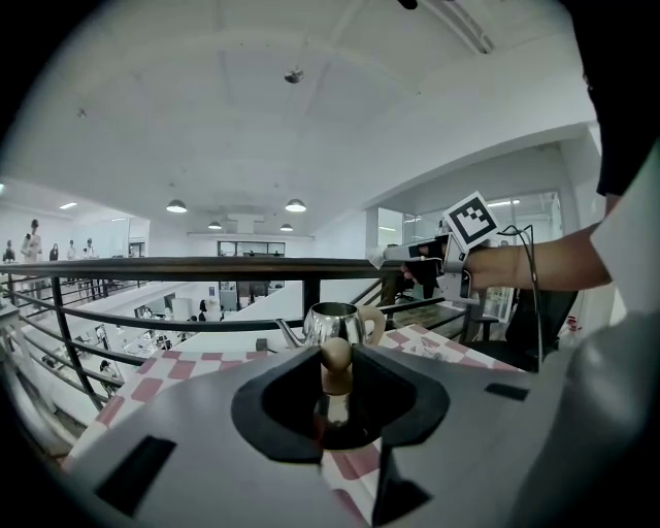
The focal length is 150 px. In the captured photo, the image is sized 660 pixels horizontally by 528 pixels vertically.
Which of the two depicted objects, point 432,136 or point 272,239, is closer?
point 432,136

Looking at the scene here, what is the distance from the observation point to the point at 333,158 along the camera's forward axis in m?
3.18

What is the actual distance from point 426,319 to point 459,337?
1625 millimetres

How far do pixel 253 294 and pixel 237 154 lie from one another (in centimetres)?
507.1

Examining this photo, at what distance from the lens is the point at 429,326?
84.9 cm

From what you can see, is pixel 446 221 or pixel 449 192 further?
pixel 449 192

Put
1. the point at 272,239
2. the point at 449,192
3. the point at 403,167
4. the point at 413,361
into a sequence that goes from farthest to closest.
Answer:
the point at 272,239, the point at 449,192, the point at 403,167, the point at 413,361

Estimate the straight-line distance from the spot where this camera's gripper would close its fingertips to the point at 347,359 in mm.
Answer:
18

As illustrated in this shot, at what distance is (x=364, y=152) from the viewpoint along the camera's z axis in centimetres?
265.2

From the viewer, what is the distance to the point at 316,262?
53.7cm

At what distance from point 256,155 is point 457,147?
3.77 meters

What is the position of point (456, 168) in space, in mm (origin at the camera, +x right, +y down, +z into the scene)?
(1459, -1166, 1360)

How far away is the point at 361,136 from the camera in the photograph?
2.54m

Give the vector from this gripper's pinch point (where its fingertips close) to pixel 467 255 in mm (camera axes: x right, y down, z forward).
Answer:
(179, -70, 65)

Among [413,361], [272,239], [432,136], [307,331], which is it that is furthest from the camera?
[272,239]

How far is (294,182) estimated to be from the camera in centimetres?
400.7

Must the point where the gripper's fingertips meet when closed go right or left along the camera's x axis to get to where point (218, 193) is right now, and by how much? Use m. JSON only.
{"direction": "left", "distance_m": 3.662}

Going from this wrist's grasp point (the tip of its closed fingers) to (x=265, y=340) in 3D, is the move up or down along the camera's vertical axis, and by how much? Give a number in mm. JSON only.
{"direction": "down", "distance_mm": 924}

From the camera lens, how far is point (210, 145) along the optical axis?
90.94 inches

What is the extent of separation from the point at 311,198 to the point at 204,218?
4280 millimetres

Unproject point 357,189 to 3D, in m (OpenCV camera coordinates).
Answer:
(0.521, -1.644, 3.048)

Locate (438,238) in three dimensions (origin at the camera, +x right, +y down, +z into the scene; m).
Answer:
(0.161, -0.043, 0.207)

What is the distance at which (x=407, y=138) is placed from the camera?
1735 millimetres

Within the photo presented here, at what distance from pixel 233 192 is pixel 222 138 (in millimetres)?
2100

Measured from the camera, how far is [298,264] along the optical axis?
0.51m

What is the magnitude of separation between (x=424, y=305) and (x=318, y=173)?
4.06 meters

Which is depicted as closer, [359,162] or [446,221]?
[446,221]
